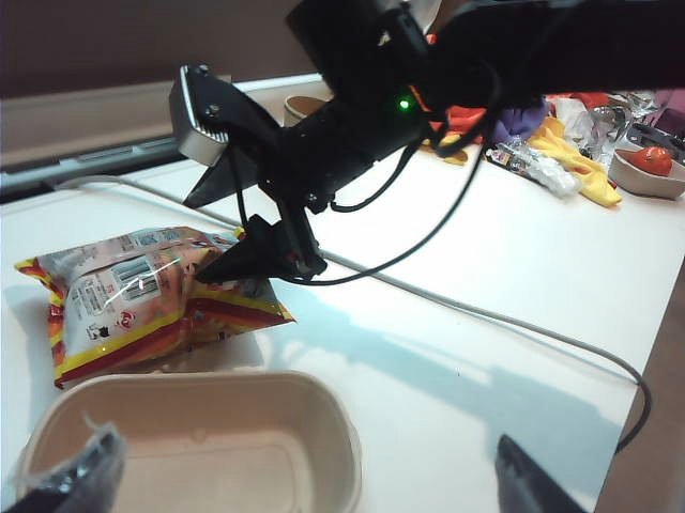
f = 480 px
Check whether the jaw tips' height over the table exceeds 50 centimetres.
no

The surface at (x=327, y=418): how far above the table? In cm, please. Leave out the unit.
3.9

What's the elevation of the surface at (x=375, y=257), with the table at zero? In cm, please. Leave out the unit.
0.0

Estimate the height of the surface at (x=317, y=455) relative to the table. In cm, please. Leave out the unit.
1.6

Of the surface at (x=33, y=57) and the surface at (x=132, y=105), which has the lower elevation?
surface at (x=132, y=105)

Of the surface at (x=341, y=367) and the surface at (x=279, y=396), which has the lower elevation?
surface at (x=341, y=367)

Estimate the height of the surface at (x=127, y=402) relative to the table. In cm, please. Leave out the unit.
3.5

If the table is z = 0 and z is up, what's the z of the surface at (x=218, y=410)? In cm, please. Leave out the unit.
2.4

